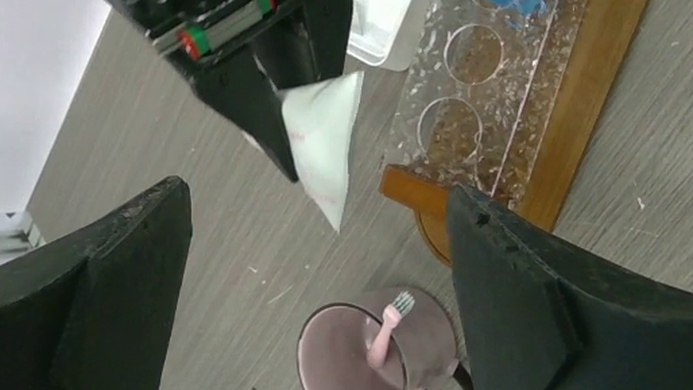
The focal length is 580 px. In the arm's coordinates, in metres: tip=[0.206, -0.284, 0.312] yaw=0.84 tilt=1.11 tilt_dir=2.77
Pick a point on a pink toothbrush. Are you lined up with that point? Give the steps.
Pink toothbrush: at (391, 317)
Where the gripper would land if lowered straight down: (573, 188)
Gap right in the image ≈ -0.088 m
Gap up in the image ≈ -0.077 m
Image right, in the arm's axes = (cos(yaw), sin(yaw)) = (cos(0.84), sin(0.84)) = (0.667, 0.745)
Image up, in the arm's axes = (-sin(yaw), cos(yaw)) = (-0.745, 0.667)
Move = gap right × image right + gap up × image up = -0.088 × (0.667, 0.745) + (-0.077) × (-0.745, 0.667) = (-0.001, -0.117) m
Goal = tip + move = (0.206, -0.284) + (-0.001, -0.117) = (0.205, -0.401) m
Distance to move = √((-0.001)² + (-0.117)²) = 0.117 m
Lined up (within 0.02 m)? 0.117 ≥ 0.02, so no
